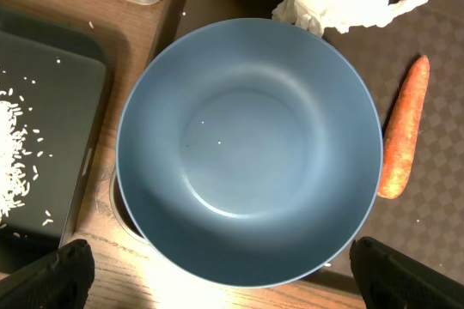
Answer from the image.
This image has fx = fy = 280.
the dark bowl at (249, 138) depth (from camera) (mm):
252
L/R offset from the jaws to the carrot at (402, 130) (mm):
right by 161
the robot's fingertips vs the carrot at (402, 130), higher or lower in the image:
lower
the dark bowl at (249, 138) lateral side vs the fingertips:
right
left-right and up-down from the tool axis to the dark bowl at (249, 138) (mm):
right by 27, down by 25
